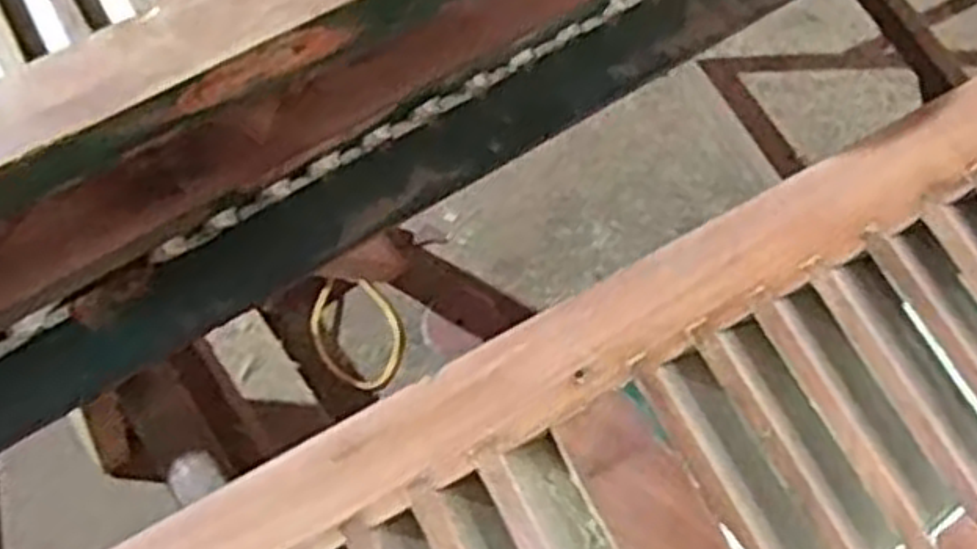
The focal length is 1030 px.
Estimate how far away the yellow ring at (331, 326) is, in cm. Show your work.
Edge pixels: (364, 279), (364, 394)
Real size: about 15.6 cm
Size in pixels = 394 - 279 = 115 px
Distance = focal length * real size / size in pixels = 1030 * 15.6 / 115 = 139.7 cm
